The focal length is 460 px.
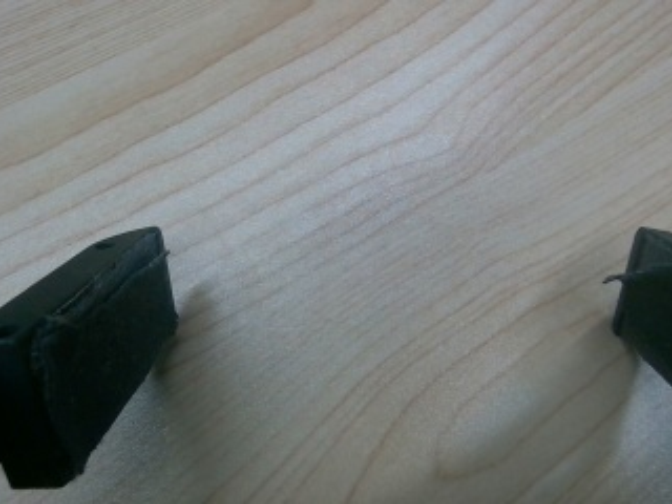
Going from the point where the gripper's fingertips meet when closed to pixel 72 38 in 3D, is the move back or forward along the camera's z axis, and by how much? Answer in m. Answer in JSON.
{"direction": "forward", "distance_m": 0.020}

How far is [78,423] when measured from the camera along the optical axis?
62 mm

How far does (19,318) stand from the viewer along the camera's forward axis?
0.06 metres

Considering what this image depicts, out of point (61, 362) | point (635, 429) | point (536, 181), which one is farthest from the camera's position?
point (536, 181)

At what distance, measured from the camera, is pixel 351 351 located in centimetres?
9.5

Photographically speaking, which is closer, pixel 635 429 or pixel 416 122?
pixel 635 429

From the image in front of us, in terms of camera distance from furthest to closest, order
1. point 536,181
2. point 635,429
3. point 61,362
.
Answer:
1. point 536,181
2. point 635,429
3. point 61,362

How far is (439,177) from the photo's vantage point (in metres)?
0.11

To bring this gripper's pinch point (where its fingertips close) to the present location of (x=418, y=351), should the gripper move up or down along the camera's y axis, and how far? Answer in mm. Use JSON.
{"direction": "down", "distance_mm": 19}

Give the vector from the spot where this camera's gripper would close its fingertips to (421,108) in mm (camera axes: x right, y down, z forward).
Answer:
(7, -40, 8)

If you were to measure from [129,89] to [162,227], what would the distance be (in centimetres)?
4.3

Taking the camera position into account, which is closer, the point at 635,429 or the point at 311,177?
the point at 635,429

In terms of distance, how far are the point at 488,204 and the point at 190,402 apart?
0.258ft

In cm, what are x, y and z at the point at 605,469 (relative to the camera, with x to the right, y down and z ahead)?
(5.2, 4.2, 8.4)

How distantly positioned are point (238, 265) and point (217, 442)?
37mm

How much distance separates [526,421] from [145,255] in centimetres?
7.8

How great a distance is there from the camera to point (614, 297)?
0.10 m

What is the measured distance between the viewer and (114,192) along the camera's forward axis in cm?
11.2

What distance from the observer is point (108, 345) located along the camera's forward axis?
6.8 cm

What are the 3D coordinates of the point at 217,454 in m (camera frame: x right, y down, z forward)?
(-0.023, 0.039, 0.089)

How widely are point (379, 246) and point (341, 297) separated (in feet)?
0.05

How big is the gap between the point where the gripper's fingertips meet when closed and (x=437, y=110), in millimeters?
41

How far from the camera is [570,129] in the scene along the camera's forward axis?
0.12 meters

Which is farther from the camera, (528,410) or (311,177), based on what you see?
(311,177)

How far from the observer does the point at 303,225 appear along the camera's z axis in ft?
0.35

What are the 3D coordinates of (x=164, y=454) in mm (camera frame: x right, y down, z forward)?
(-33, 39, 89)
